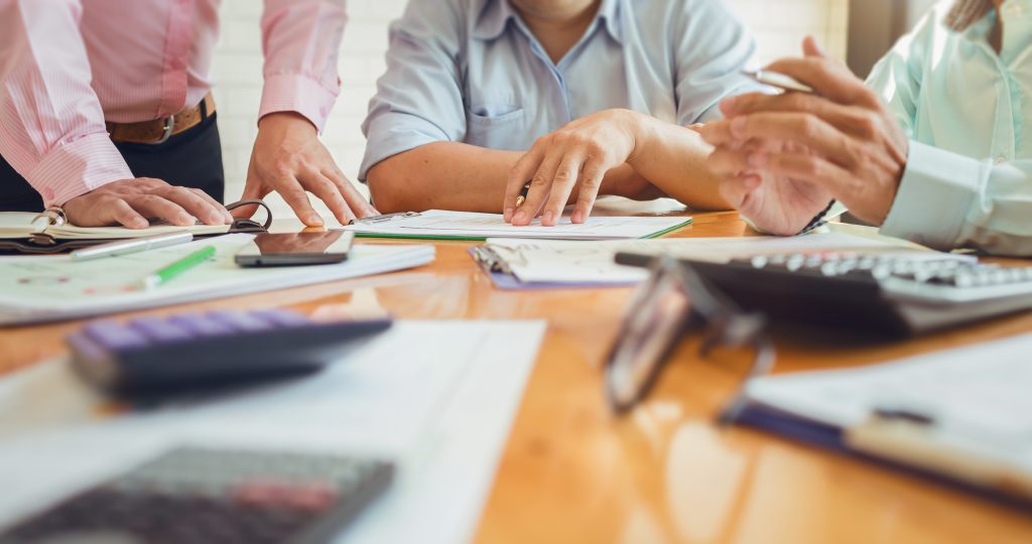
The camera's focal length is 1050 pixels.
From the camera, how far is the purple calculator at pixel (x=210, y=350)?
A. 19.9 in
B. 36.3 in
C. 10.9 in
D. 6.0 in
A
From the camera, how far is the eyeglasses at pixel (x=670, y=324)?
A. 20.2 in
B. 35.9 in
A
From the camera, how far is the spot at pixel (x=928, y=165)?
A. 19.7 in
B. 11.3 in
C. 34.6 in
C
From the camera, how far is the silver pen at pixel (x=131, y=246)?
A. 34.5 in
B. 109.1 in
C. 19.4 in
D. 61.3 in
A
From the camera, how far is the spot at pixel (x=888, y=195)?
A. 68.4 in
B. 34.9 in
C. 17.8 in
B
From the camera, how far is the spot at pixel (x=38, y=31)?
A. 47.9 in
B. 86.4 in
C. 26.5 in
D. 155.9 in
A
